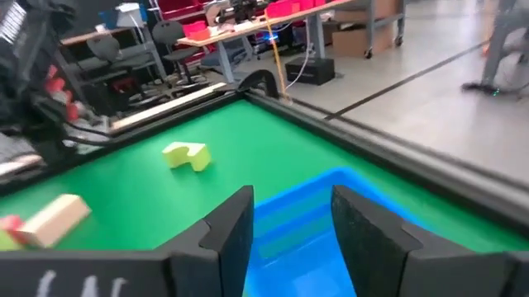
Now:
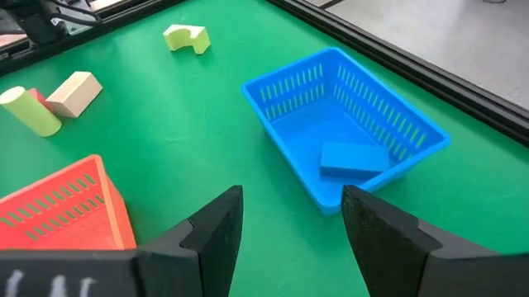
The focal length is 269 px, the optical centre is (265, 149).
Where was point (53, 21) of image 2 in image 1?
[64, 142]
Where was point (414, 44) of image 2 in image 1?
[434, 142]
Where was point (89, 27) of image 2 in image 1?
[99, 147]
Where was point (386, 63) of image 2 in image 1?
[409, 177]
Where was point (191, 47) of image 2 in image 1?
[190, 164]
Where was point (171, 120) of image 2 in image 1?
hidden
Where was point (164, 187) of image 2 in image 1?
out of view
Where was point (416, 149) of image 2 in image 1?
out of view
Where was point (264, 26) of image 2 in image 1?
[269, 140]
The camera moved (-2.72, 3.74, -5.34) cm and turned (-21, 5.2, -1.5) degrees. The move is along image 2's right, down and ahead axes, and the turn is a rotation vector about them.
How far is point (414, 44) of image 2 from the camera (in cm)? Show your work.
In image 1: (434, 142)
Lens distortion: small
Without the rotation = (434, 142) rotated by (21, -5.2, 1.5) degrees = (414, 45)
Shift in y = 45 - 44 = 1 px, too small to triangulate
Depth by eye ≈ 164.8 cm
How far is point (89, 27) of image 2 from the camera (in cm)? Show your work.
In image 1: (99, 147)
Lens distortion: small
Without the rotation = (99, 147) rotated by (21, -5.2, 1.5) degrees = (49, 34)
Shift in x = 49 - 89 = -40 px
Pixels from centre = 49 - 265 = -216 px
Depth = (focal length × move right - pixels from centre × move ahead) / shift = (269 × (-2.72) - (-216) × (-5.34)) / (-40) = (-731.68 - 1153.44) / (-40) = -1885.12 / (-40) = 47.1 cm
